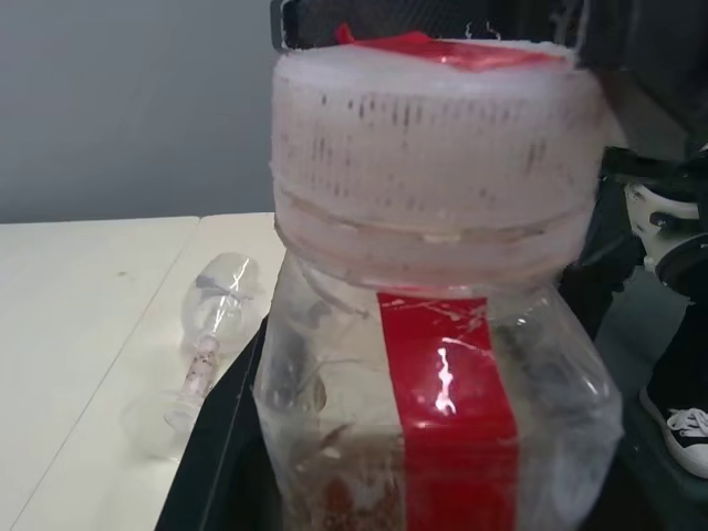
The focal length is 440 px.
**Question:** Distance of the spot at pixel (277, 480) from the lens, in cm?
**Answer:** 6.3 cm

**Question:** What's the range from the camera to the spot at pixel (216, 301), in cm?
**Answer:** 35.0 cm

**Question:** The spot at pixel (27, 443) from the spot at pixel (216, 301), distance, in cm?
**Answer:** 16.2 cm

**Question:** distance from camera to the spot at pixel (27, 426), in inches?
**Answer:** 12.4 in

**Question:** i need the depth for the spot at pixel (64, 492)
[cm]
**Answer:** 27.4 cm

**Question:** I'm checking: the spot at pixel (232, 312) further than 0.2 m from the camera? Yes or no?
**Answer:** Yes

